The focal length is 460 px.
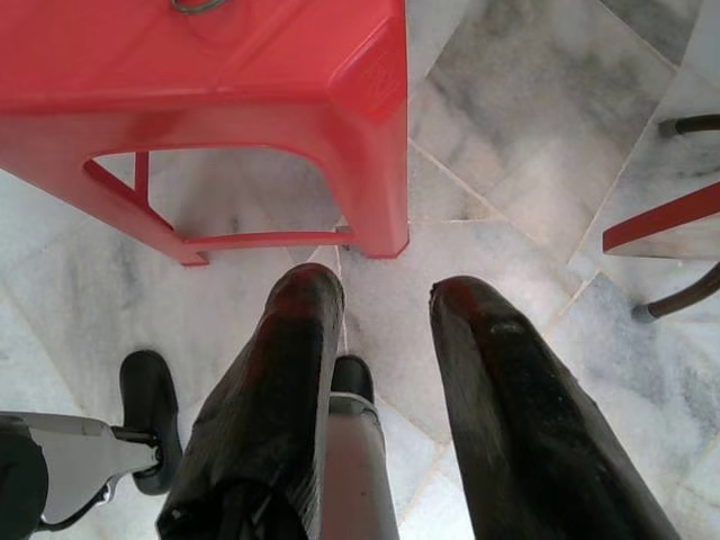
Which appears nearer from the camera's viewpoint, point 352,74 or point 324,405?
point 324,405

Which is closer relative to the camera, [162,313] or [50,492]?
[50,492]

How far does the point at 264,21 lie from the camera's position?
220 millimetres

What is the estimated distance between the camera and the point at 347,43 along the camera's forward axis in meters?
0.218

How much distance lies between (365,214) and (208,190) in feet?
1.173

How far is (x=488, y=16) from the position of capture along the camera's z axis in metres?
0.687

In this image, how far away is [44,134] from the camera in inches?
9.81

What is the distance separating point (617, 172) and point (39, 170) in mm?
704

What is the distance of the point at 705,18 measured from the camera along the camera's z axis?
2.242 feet

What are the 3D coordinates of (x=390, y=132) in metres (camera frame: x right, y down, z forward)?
(0.021, -0.081, 0.272)

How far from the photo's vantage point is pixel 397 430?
0.640 metres

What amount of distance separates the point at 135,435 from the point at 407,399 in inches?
14.01

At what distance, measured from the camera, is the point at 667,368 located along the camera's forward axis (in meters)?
0.639

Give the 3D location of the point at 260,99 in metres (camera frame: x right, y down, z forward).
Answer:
(-0.046, -0.080, 0.219)

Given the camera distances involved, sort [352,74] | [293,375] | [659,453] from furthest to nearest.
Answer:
[659,453] > [352,74] > [293,375]

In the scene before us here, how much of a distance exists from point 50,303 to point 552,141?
2.580 feet

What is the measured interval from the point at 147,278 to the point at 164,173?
0.158m

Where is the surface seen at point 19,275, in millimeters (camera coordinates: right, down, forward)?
(-504, 14, 676)

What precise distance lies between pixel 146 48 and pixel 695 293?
2.041ft

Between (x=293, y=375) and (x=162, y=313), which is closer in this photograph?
(x=293, y=375)

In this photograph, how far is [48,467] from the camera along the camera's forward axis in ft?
1.155

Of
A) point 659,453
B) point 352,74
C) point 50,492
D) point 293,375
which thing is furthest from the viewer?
point 659,453

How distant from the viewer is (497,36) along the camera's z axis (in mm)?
684
